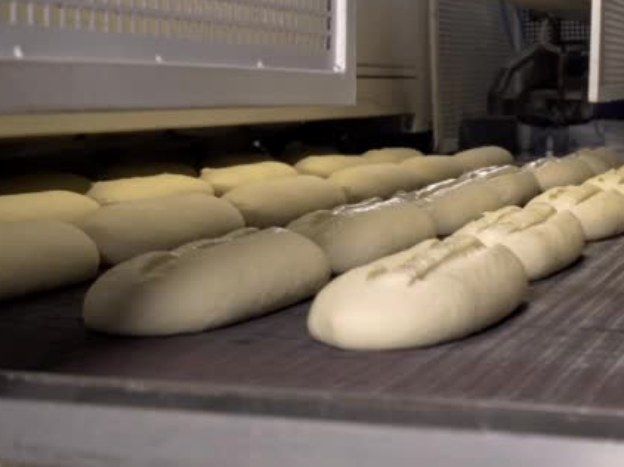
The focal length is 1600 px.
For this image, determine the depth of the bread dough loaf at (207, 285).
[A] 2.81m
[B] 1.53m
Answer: B
